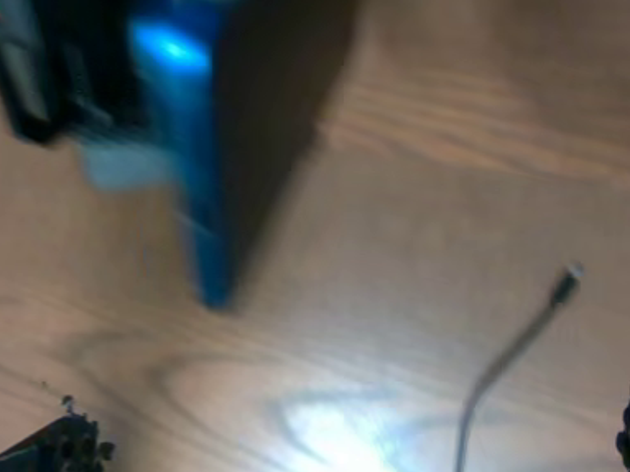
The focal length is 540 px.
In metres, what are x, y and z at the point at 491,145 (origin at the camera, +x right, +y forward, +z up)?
(0.135, 0.403, 0.069)

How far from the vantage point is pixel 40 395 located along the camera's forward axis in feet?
1.639

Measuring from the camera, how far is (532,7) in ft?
1.332

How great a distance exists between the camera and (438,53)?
424 mm

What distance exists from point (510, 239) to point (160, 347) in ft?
1.001

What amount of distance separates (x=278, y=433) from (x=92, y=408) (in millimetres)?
178

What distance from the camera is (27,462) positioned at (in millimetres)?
80

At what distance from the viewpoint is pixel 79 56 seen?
0.179m

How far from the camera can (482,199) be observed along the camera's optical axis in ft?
1.312

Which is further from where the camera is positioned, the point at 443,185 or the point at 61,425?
the point at 443,185

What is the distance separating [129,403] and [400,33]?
39.1cm

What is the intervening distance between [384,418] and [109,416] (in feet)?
0.810

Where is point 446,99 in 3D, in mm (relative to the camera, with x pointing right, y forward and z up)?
(104, 418, 107)

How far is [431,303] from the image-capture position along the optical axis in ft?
1.319

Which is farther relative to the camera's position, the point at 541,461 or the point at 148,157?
the point at 541,461

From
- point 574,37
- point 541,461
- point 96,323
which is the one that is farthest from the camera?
point 96,323

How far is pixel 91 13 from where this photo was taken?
17.5cm

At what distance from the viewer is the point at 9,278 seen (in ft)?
1.723

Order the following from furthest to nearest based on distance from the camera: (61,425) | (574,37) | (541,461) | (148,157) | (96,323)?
(96,323) → (574,37) → (541,461) → (148,157) → (61,425)

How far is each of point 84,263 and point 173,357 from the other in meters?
0.126

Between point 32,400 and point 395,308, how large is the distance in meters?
0.352

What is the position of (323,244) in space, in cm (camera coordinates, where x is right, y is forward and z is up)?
(0.7, 43.4, -0.7)
